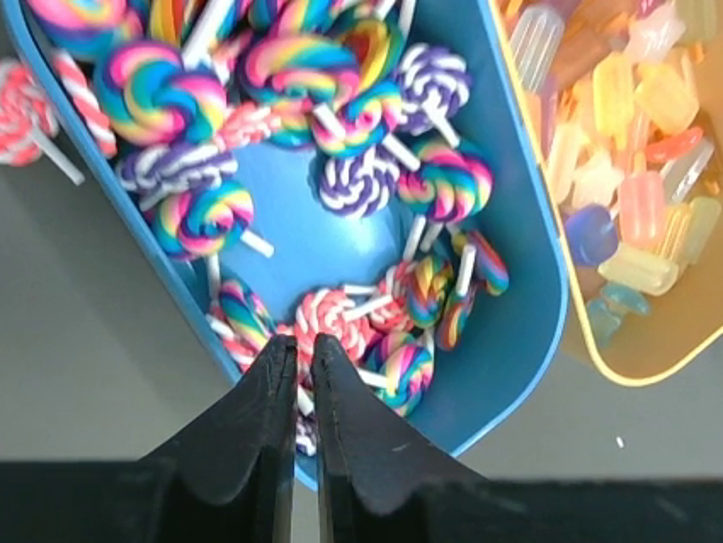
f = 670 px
Of the pair the spot at x=722, y=426 and the spot at x=102, y=0, the one farther out is the spot at x=722, y=426.
